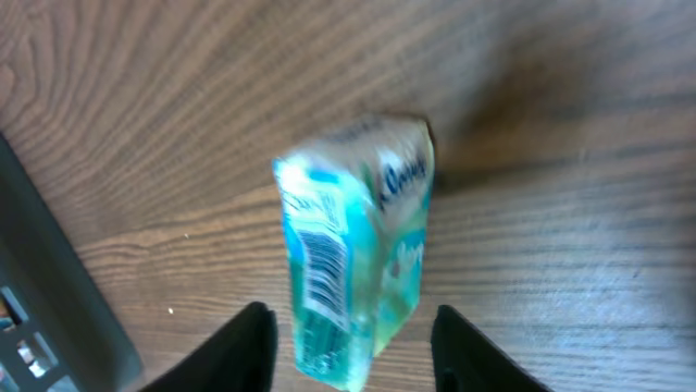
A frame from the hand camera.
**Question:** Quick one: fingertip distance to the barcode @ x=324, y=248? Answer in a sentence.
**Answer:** The gap between the jaw tips and the barcode @ x=324, y=248 is about 1.0 inches.

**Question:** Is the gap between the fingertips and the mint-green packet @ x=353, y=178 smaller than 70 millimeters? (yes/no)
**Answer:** yes

